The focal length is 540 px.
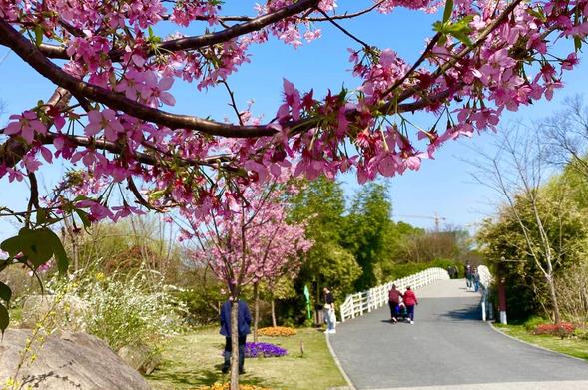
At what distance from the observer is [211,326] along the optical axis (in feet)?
78.4

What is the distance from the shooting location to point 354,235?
24.9m

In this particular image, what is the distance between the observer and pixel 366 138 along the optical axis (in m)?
1.59

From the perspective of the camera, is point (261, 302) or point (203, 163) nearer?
point (203, 163)

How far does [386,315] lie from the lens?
23798 mm

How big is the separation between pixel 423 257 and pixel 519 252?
4291cm

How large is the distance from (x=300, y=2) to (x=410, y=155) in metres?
1.30

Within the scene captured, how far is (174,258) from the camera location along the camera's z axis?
24279 millimetres

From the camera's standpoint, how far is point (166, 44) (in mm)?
2808

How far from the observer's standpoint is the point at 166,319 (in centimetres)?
1125

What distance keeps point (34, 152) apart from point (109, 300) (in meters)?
8.31

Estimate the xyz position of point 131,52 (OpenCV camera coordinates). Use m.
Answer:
(-0.79, -0.69, 2.65)

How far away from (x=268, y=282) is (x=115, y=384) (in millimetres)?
15224

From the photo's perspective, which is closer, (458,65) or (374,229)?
(458,65)

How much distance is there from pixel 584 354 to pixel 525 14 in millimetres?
13619

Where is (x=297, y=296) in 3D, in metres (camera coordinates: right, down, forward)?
(0.17, 4.33, 23.15)

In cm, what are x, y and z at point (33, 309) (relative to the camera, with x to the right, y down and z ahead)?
(-398, 175, 840)

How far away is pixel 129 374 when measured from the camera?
256 inches

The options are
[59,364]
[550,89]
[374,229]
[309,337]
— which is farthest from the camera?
[374,229]

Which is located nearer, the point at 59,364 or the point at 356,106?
the point at 356,106

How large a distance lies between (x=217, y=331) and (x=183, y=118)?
21038 millimetres

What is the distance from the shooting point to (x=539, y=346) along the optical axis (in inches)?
566

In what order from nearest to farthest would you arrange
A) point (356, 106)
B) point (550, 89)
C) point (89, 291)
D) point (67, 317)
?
point (356, 106) < point (550, 89) < point (67, 317) < point (89, 291)
